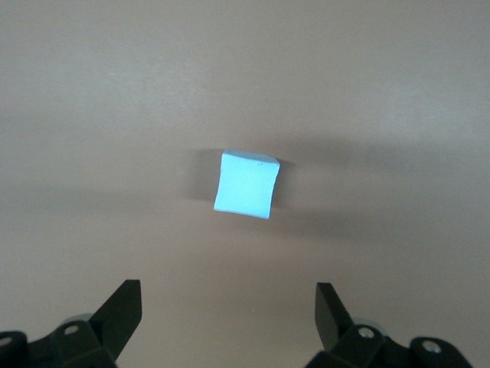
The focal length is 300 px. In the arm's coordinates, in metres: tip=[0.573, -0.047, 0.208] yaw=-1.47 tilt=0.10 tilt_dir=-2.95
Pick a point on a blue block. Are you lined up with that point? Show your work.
Blue block: pixel (249, 174)
Going straight down, the gripper lands at: (237, 206)
Gap right in the image ≈ 0.014 m
Gap up in the image ≈ 0.049 m
Image right, in the arm's axes = (cos(yaw), sin(yaw)) = (cos(-1.47), sin(-1.47)) = (0.101, -0.995)
Image up, in the arm's axes = (-sin(yaw), cos(yaw)) = (0.995, 0.101)
Move = gap right * image right + gap up * image up = 0.014 * (0.101, -0.995) + 0.049 * (0.995, 0.101) = (0.050, -0.009) m
New position = tip + move = (0.573, -0.047) + (0.050, -0.009) = (0.623, -0.056) m
Distance to move = sqrt(0.050^2 + (-0.009)^2) = 0.051 m
Lined up (within 0.02 m)? 0.051 >= 0.02, so no
